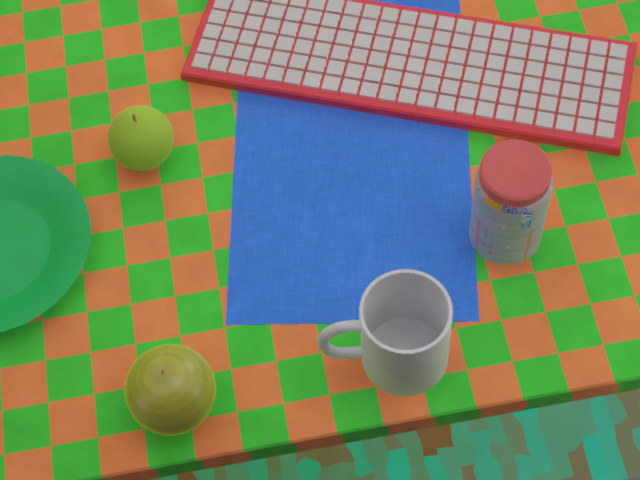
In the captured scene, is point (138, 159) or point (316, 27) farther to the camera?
point (316, 27)

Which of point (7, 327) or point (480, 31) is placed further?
point (480, 31)

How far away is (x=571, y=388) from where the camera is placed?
40.10 inches

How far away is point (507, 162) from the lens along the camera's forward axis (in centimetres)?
99.4

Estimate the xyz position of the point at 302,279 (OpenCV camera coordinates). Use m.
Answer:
(-0.016, 0.036, 1.082)

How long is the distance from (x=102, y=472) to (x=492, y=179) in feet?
1.339

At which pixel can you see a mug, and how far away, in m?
(400, 324), 1.051 m

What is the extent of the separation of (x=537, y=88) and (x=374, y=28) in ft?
0.572

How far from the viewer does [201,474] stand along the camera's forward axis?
1.689 metres

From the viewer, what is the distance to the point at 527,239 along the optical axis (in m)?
1.036

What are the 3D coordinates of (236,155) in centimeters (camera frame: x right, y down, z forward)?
(-8.0, -8.1, 115.1)

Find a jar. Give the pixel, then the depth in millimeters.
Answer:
(510, 201), 981 millimeters

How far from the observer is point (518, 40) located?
1.179m

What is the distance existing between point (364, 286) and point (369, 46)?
259 mm

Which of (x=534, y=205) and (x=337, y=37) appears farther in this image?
(x=337, y=37)

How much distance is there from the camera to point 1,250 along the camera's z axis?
1109 mm

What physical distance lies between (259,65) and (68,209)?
0.774ft

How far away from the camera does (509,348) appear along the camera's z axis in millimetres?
1039

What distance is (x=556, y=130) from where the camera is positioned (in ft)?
3.704
